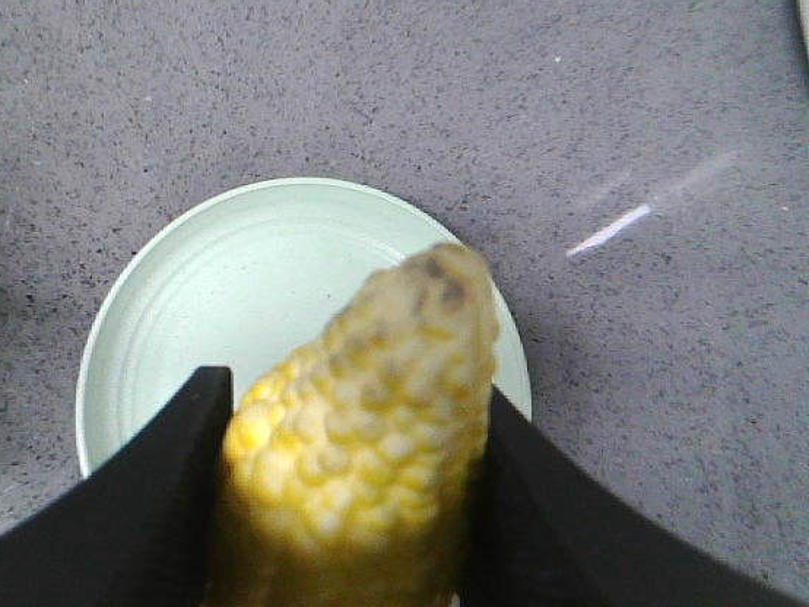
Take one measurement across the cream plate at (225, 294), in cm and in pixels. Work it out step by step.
Real size ~ 16.2 cm
Opposite edges: (76, 403), (371, 189)
Size in pixels = sqrt((371 - 76)**2 + (403 - 189)**2) = 364 px
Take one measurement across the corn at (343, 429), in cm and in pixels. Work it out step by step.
Real size ~ 3.4 cm
Opposite edges: (233, 416), (483, 446)
Size in pixels = sqrt((483 - 233)**2 + (446 - 416)**2) = 252 px
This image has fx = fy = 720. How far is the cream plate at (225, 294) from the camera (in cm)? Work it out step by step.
Depth = focal length * real size / size in pixels = 720 * 16.2 / 364 = 32.0 cm
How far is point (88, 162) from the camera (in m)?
0.359
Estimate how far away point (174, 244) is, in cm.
33.0
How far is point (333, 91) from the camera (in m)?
0.391
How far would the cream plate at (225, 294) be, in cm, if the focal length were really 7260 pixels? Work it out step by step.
Depth = focal length * real size / size in pixels = 7260 * 16.2 / 364 = 323.1 cm
